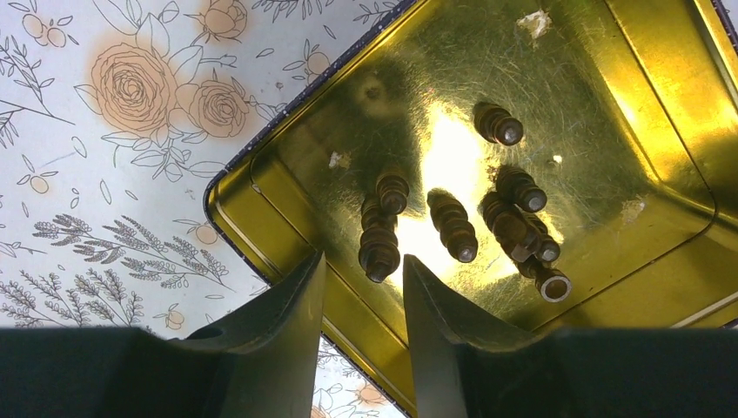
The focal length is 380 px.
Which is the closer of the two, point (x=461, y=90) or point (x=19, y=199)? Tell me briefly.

It looks like point (x=461, y=90) is nearer.

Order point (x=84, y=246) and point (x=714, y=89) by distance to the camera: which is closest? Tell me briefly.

That's point (x=714, y=89).

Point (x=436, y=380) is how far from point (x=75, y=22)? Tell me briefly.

Somewhere around 20.8 centimetres.

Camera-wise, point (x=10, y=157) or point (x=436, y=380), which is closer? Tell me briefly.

The nearer one is point (x=436, y=380).

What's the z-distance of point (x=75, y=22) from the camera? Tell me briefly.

16.5 centimetres.

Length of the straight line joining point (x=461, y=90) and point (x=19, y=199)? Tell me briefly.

Roughly 23.3 centimetres in a straight line.

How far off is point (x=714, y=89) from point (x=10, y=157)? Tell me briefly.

Just about 30.6 centimetres.

